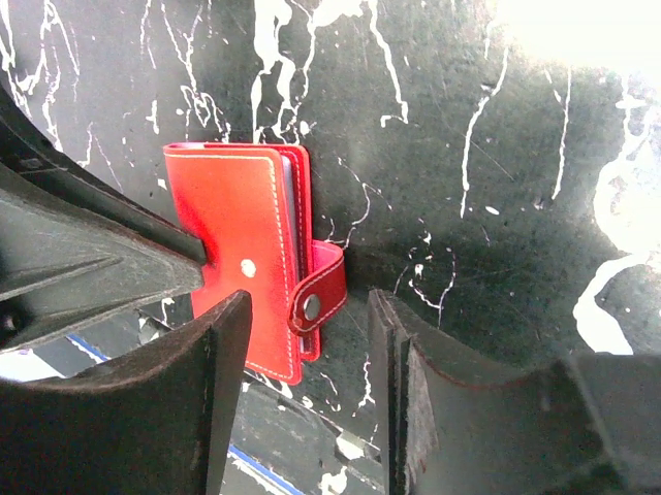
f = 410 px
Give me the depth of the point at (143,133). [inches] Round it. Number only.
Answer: 8
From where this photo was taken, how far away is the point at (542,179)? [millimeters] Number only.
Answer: 128
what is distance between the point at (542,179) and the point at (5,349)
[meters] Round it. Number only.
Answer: 0.20
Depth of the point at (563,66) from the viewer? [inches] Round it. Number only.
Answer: 5
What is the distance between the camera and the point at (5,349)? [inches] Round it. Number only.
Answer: 6
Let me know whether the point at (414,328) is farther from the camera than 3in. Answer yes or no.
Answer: Yes
